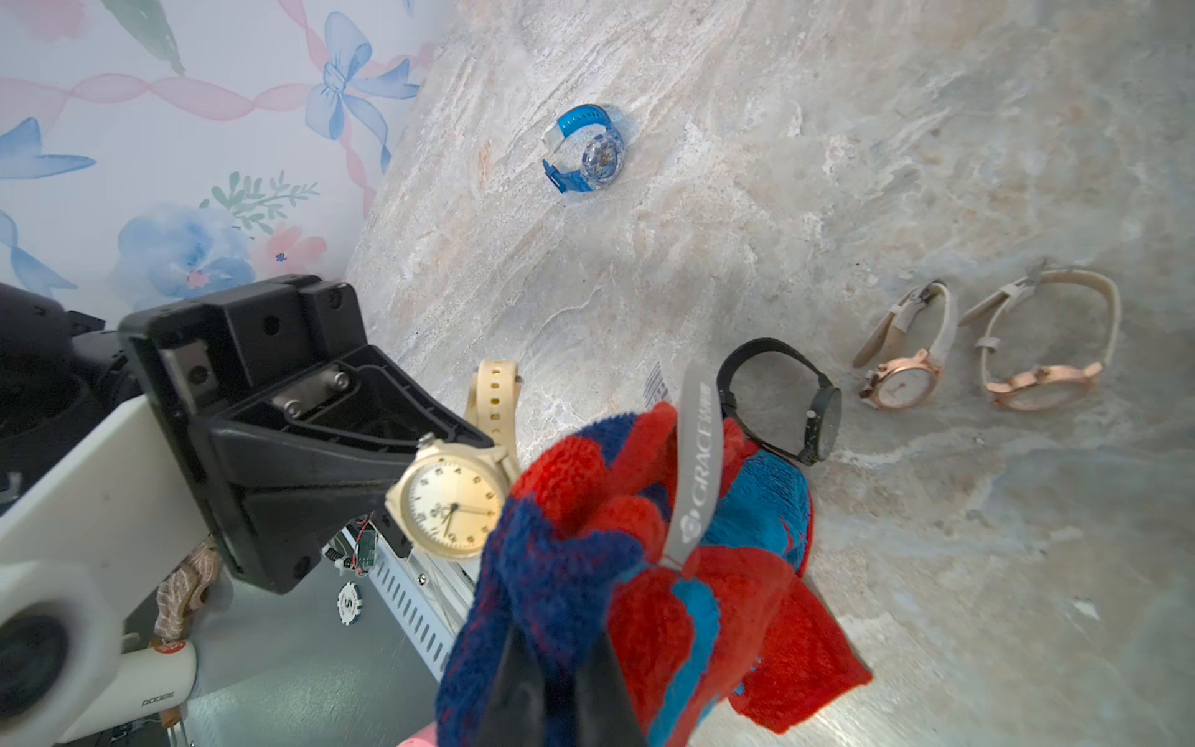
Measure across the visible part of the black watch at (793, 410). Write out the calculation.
Real size ~ 8.0 cm
Edges: (727, 358), (834, 442)
Size in the image = sqrt((834 - 727)**2 + (442 - 358)**2) = 136 px
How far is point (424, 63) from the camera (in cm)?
64.1
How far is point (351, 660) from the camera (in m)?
0.439
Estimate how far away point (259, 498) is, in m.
0.135
